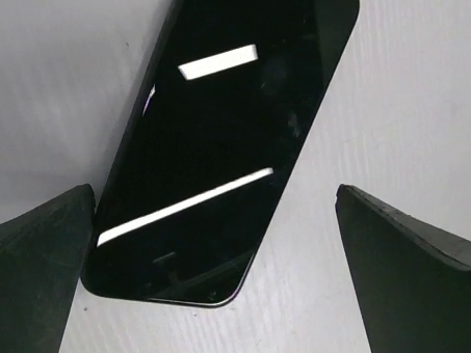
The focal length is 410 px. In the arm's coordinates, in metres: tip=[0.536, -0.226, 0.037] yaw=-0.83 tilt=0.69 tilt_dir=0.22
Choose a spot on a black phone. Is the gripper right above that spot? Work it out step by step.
Black phone: at (221, 113)
Where the gripper would land: (205, 184)
Offset right in the image ≈ 0.007 m
Offset up in the image ≈ 0.027 m
Image right, in the arm's axes = (cos(yaw), sin(yaw)) = (cos(-0.83), sin(-0.83)) = (0.675, -0.738)
Image up, in the arm's axes = (-sin(yaw), cos(yaw)) = (0.738, 0.675)
Move = offset right · image right + offset up · image up = 0.007 · (0.675, -0.738) + 0.027 · (0.738, 0.675) = (0.025, 0.013) m
Target = tip + move = (0.536, -0.226) + (0.025, 0.013) = (0.561, -0.213) m
Distance to move = √(0.025² + 0.013²) = 0.028 m
Lined up (within 0.02 m)? 0.028 ≥ 0.02, so no
